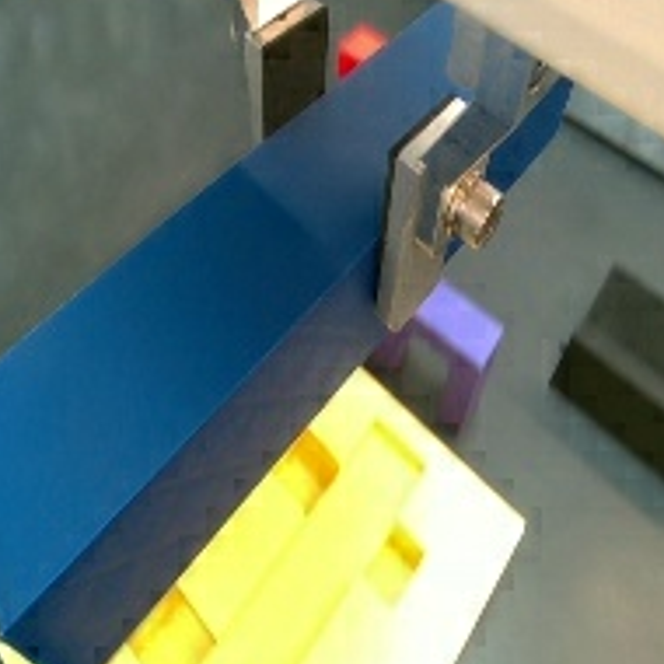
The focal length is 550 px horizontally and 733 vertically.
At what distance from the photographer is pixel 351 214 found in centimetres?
12.6

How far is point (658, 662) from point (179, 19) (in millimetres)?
489

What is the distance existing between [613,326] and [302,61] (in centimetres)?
38.0

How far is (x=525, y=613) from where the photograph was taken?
0.344 metres

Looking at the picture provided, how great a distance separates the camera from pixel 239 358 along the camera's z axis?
10.6cm

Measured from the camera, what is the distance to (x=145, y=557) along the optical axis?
10.4cm

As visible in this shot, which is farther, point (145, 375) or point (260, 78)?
point (260, 78)

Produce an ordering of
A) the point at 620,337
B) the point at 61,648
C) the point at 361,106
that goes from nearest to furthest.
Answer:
1. the point at 61,648
2. the point at 361,106
3. the point at 620,337

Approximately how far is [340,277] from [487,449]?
30.9 cm

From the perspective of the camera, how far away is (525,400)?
416 millimetres

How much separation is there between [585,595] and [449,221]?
0.312m

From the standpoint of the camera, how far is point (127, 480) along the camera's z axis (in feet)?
0.305

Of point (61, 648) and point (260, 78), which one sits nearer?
point (61, 648)

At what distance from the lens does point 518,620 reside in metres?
0.342

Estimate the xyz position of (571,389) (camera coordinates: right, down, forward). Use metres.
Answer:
(0.176, 0.032, 0.410)

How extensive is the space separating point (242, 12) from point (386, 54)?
0.050m

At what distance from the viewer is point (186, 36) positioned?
457 millimetres

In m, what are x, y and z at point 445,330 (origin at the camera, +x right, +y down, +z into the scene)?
(0.073, -0.001, 0.357)

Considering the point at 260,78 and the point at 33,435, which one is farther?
the point at 260,78

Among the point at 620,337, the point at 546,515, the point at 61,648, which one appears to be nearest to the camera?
the point at 61,648

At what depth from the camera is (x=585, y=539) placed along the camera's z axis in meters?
0.368

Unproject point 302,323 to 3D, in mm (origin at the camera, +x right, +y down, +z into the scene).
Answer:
(-6, -1, 112)

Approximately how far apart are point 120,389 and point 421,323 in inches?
11.10
